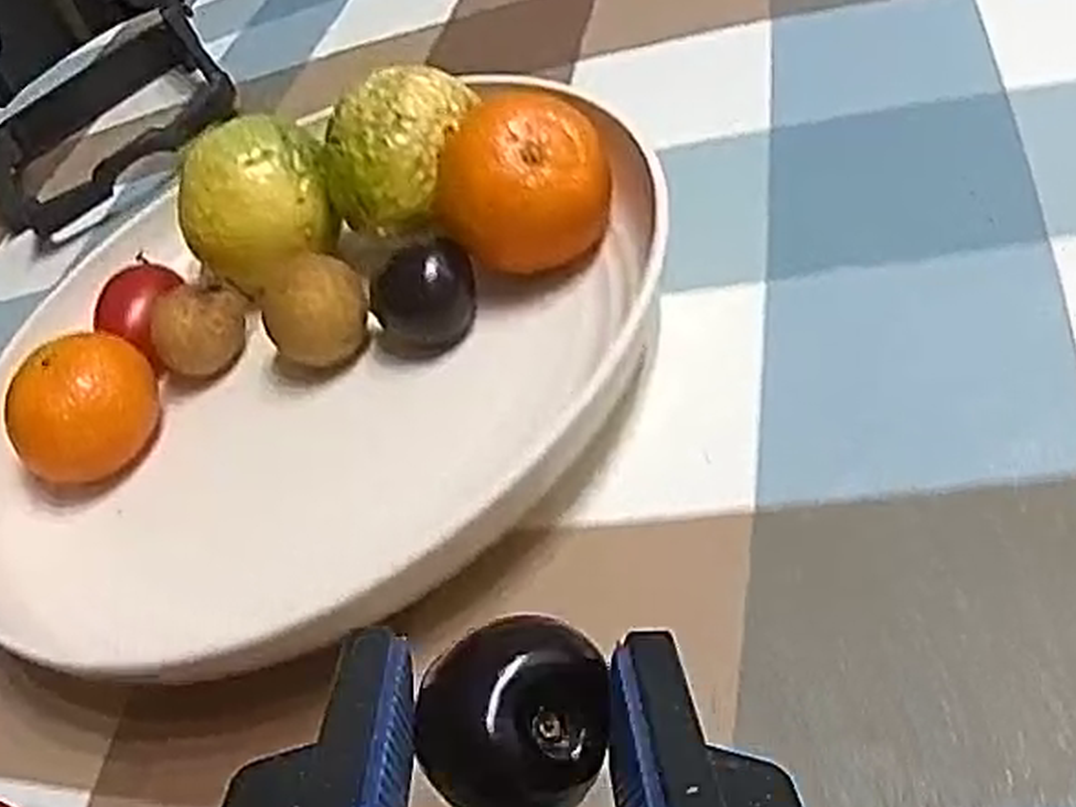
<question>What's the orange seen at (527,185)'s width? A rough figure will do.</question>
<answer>Close to 4 cm.</answer>
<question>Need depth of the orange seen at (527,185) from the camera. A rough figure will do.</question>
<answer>Somewhere near 25 cm.</answer>
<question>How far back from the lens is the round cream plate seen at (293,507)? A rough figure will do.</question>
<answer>25 cm or so.</answer>
